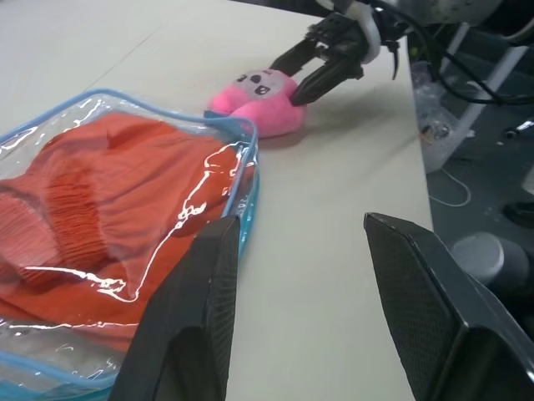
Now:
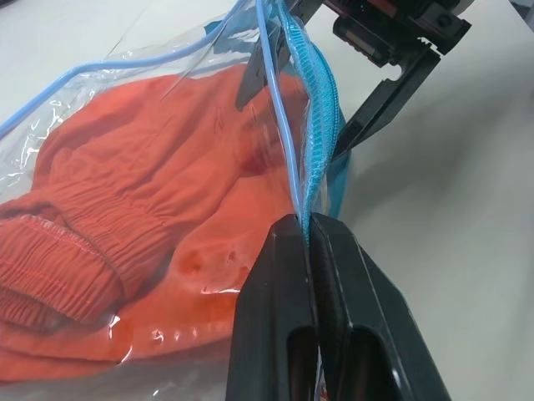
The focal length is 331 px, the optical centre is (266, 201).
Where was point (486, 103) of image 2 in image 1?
[382, 125]
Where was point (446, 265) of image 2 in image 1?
[325, 196]
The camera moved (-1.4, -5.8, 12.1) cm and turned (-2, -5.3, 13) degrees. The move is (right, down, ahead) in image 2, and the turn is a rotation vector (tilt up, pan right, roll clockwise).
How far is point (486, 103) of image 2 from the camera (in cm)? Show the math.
In image 1: (382, 125)
Lens distortion: small
Corrected for the turn = (382, 125) rotated by (2, 5.3, -13) degrees = (396, 81)
Disparity in x = 396 - 486 = -90 px
Pixels from centre = 396 - 266 = 130 px
Depth = (focal length · move right - pixels from centre · move ahead) / disparity = (331 · (-1.4) - 130 · 12.1) / (-90) = (-463.4 - 1573) / (-90) = -2036.4 / (-90) = 22.6 cm
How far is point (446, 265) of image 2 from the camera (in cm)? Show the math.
In image 1: (325, 196)
Lens distortion: small
Corrected for the turn = (325, 196) rotated by (2, 5.3, -13) degrees = (353, 167)
Disparity in y = 167 - 265 = -98 px
Pixels from centre = 167 - 201 = -34 px
Depth = (focal length · move down - pixels from centre · move ahead) / disparity = (331 · (-5.8) - (-34) · 12.1) / (-98) = (-1919.8 - (-411.4)) / (-98) = -1508.4 / (-98) = 15.4 cm
